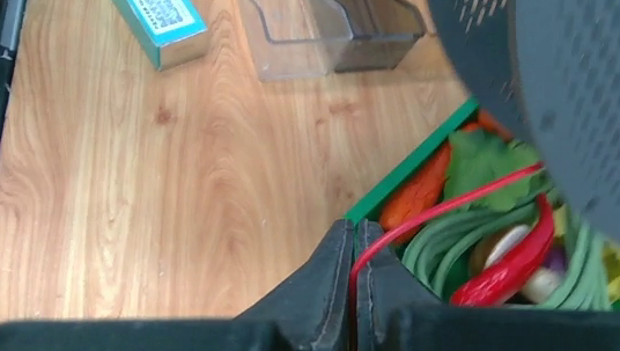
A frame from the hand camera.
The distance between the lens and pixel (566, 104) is 0.103m.
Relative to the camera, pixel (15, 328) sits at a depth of 0.037m.
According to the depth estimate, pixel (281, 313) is 0.081m from the camera.
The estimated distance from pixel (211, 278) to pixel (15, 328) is 0.374m.
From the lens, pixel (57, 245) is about 0.379m away.
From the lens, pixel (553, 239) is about 0.438m away.
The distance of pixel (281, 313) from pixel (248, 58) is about 0.434m.
